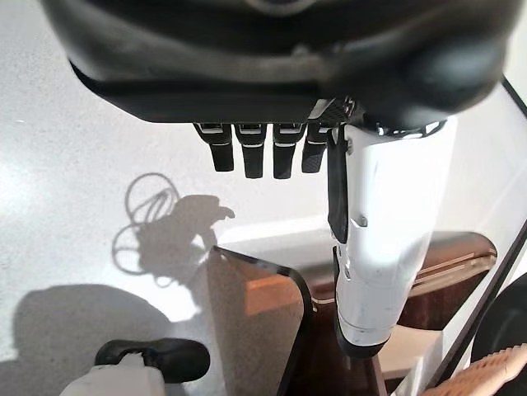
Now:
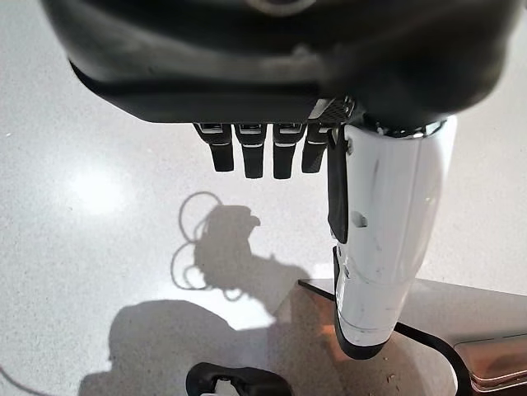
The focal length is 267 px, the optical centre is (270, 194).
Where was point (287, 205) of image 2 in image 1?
[197, 173]
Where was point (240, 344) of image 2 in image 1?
[153, 317]
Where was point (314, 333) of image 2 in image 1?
[231, 294]
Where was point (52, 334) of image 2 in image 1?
out of view
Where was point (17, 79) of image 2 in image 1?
out of view
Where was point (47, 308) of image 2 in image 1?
out of view
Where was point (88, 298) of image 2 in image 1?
out of view
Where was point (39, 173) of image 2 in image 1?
out of view
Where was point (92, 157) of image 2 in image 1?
out of view
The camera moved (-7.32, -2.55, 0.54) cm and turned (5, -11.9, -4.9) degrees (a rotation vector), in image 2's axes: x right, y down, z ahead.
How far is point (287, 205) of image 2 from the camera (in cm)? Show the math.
Match in image 1: (197, 173)
Lens distortion: small
Corrected for the turn = (197, 173) rotated by (-5, 11.9, 4.9) degrees = (255, 193)
Disparity in x = 255 − 287 = -32 px
Pixels from centre = 255 − 270 = -15 px
Depth = (focal length × move right − pixels from centre × move ahead) ÷ disparity = (267 × (-7.32) − (-15) × 0.54) ÷ (-32) = (-1954.44 − (-8.1)) ÷ (-32) = -1946.34 ÷ (-32) = 60.8 cm
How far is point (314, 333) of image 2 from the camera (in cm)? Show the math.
Match in image 1: (231, 294)
Lens distortion: small
Corrected for the turn = (231, 294) rotated by (-5, 11.9, 4.9) degrees = (277, 319)
Disparity in x = 277 − 314 = -37 px
Pixels from centre = 277 − 270 = 7 px
Depth = (focal length × move right − pixels from centre × move ahead) ÷ disparity = (267 × (-7.32) − 7 × 0.54) ÷ (-37) = (-1954.44 − 3.78) ÷ (-37) = -1958.22 ÷ (-37) = 52.9 cm
